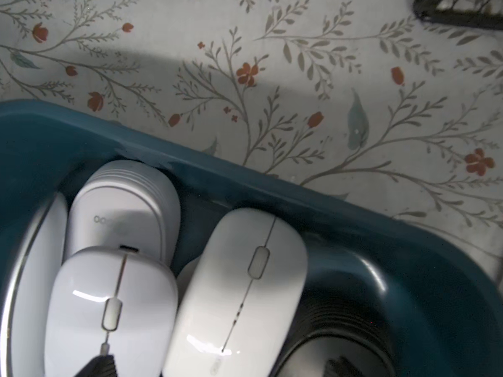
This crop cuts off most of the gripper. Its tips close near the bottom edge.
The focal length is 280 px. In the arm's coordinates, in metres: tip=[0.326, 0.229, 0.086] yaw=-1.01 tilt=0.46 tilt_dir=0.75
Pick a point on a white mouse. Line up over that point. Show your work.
White mouse: at (244, 288)
Where the gripper would land: (232, 326)
Gap right in the picture ≈ 0.006 m
Gap up in the picture ≈ 0.017 m
Picture right, in the arm's axes = (cos(yaw), sin(yaw)) = (cos(-1.01), sin(-1.01)) = (0.532, -0.847)
Picture up, in the arm's axes = (-sin(yaw), cos(yaw)) = (0.847, 0.532)
Move = gap right · picture right + gap up · picture up = 0.006 · (0.532, -0.847) + 0.017 · (0.847, 0.532) = (0.018, 0.004) m
Goal = tip + move = (0.326, 0.229) + (0.018, 0.004) = (0.344, 0.233) m
Distance to move = √(0.018² + 0.004²) = 0.018 m
Lined up to begin with (within 0.02 m)? 0.018 < 0.02, so yes
